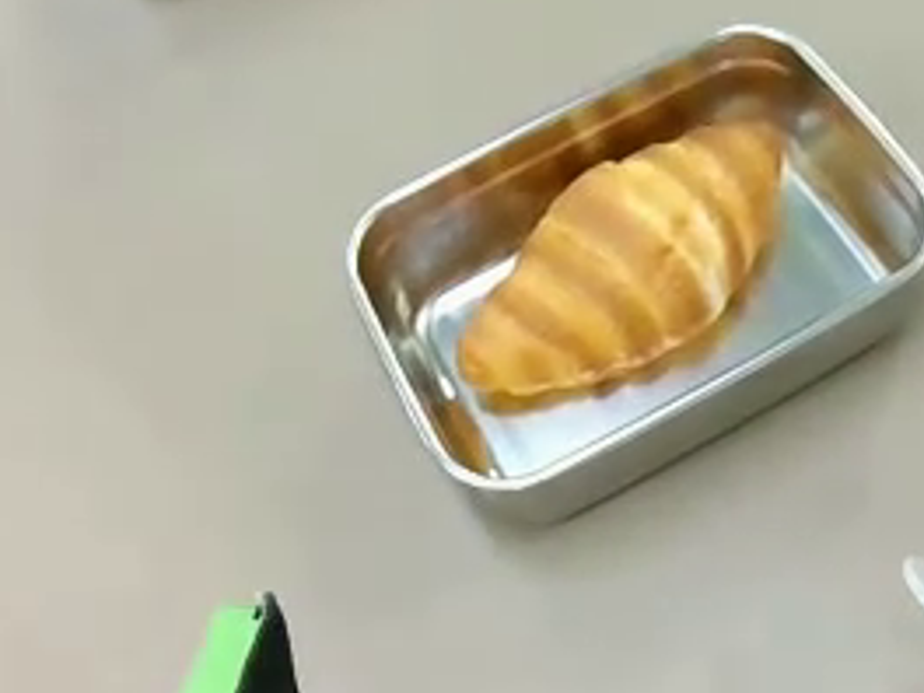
**Where should a text box go to avoid covering the croissant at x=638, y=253, right or left?**
Left.

**Going by the picture, should the croissant be shifted right or left to make it less off-centre?**
Left.

